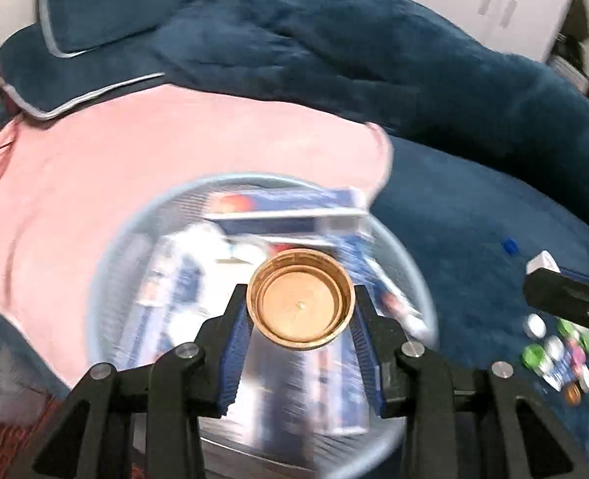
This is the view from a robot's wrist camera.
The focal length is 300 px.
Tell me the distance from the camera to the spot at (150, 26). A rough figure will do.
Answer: ~51 centimetres.
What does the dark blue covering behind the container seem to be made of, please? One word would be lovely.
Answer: Fabric
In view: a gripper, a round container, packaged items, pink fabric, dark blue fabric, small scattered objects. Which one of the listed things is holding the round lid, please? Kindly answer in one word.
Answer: Gripper
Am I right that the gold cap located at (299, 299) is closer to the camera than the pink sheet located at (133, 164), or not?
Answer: Yep.
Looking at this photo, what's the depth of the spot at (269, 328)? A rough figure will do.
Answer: ~12 centimetres.
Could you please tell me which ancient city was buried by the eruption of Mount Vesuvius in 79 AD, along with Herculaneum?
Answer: The city of Pompeii was buried by that eruption.
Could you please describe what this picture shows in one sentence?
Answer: A dark gripper holds a round copper-coloured lid above a pale round container of packaged items, with pink and dark blue fabric around it.
